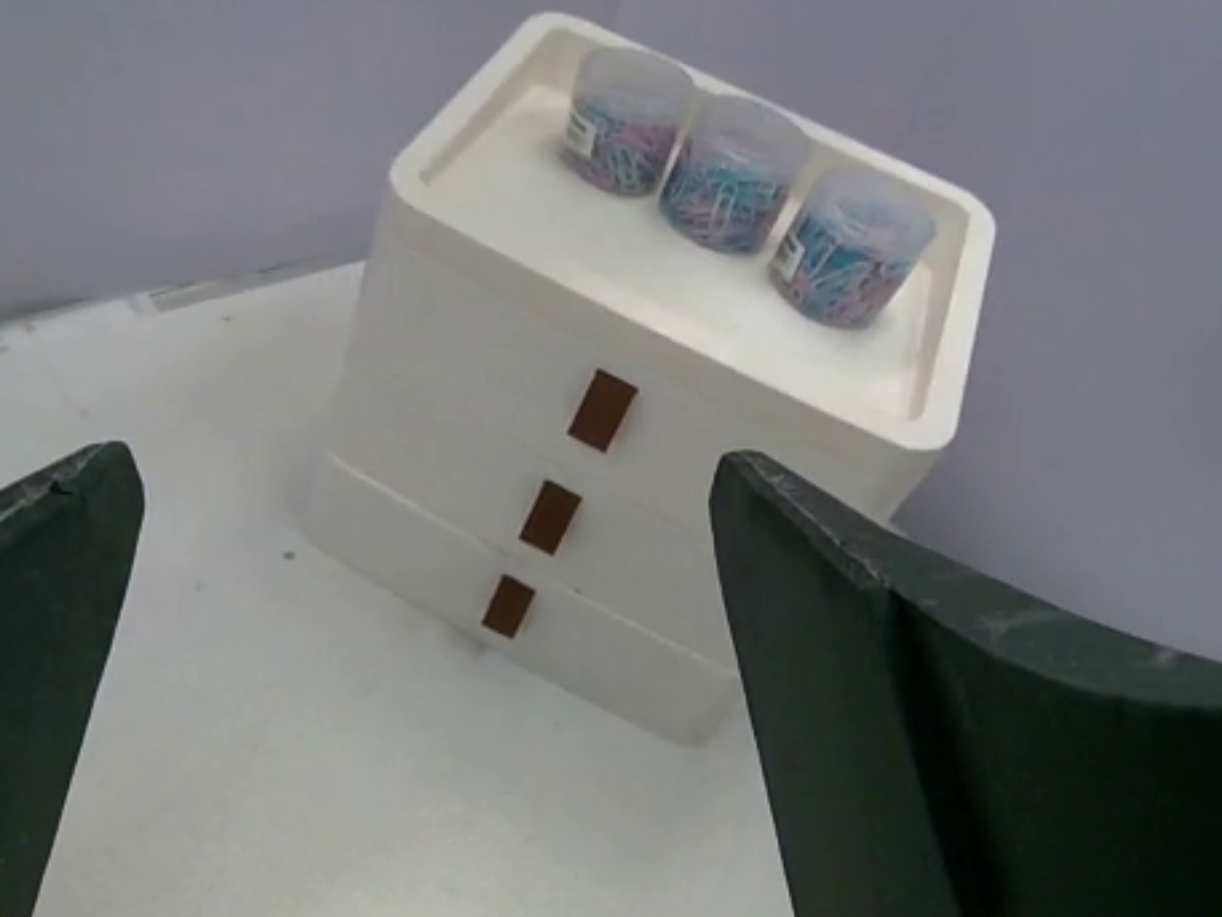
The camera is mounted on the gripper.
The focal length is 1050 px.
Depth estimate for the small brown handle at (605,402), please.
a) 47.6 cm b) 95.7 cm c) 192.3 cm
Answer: a
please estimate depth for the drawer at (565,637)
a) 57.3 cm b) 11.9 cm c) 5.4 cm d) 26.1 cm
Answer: a
